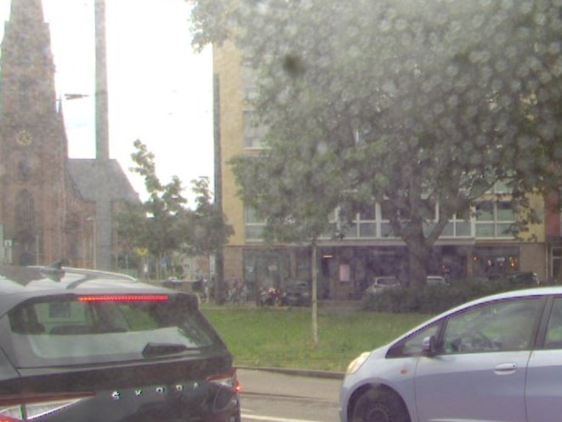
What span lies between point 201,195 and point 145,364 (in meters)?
34.6

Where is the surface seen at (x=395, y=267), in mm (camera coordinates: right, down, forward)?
(7213, 3391, 51627)

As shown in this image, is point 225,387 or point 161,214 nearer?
point 225,387

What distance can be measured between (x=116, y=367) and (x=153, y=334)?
486mm

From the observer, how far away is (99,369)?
369 centimetres

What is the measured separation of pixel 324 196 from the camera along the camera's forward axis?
18.9 meters

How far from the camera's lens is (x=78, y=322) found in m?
4.00

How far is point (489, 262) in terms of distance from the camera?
4997 centimetres

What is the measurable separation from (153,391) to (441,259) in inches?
1877

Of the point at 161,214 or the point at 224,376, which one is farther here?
the point at 161,214

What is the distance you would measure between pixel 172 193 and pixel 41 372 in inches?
1032

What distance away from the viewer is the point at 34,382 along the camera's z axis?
11.5 feet

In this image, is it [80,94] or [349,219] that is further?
[349,219]

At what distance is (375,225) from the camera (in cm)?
4955

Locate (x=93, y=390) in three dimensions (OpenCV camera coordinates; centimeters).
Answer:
(-78, 73, 361)

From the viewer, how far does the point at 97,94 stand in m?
24.2

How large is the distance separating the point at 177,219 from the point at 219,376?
80.5ft

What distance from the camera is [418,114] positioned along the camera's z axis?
32.4 metres

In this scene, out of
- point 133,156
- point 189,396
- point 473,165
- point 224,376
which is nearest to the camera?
point 189,396

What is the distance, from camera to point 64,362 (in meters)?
3.60

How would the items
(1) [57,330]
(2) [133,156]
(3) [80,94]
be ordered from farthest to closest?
(2) [133,156] > (3) [80,94] > (1) [57,330]

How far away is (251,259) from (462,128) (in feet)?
84.8

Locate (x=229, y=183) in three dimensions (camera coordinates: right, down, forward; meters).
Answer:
(-2.95, -1.56, 52.01)
